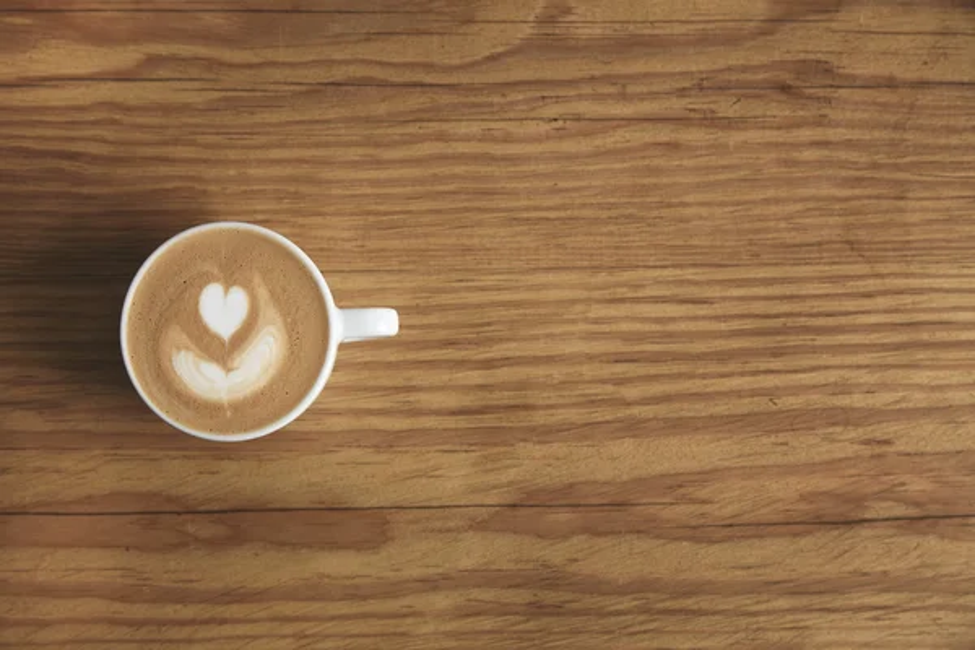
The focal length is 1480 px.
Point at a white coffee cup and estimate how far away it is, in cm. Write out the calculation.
Position in the image: (338, 329)
Endpoints: (121, 335), (397, 325)
Size in pixels = √((397 - 121)² + (335 - 325)²) = 276 px
True size ≈ 11.5 cm
Depth = focal length · true size / size in pixels = 1480 · 11.5 / 276 = 61.7 cm
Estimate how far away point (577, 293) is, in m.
0.658
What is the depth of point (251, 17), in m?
0.657
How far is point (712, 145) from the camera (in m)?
0.668
